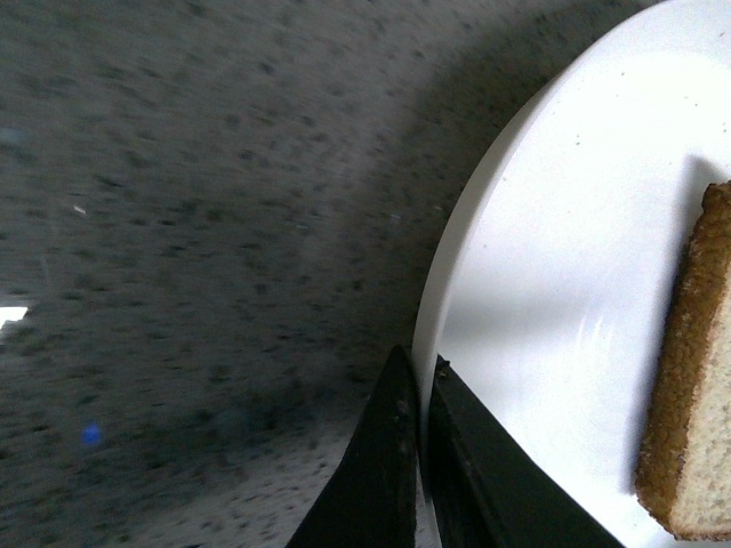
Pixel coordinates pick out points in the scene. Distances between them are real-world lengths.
[request] How far are point (232, 282) and point (580, 453) from each other?
[reply] 4.4 inches
[request] depth of point (580, 453)
[reply] 5.3 inches
[request] Can you tell if point (516, 379) is closer to the camera than point (232, 282)?
[reply] nope
[request] Calculate the distance from point (588, 496) to point (668, 389).
[reply] 1.6 inches
[request] So is point (233, 45) further from the camera than 2 inches, would you say?
[reply] yep
[request] In this picture, how far from the camera is point (338, 63)?
[reply] 3.9 inches
[request] What's the depth to point (668, 389)?
[reply] 5.6 inches
[request] Range to point (588, 496)?
[reply] 5.5 inches
